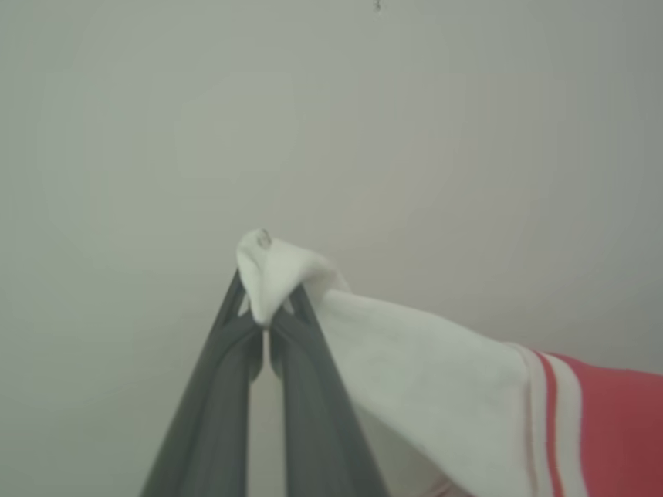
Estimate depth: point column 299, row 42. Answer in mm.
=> 310 millimeters
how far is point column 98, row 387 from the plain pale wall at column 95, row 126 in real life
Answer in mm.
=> 244 millimeters
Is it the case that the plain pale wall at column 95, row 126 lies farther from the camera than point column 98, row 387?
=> no
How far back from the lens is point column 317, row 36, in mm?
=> 312 millimeters
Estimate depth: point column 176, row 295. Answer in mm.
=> 341 millimeters
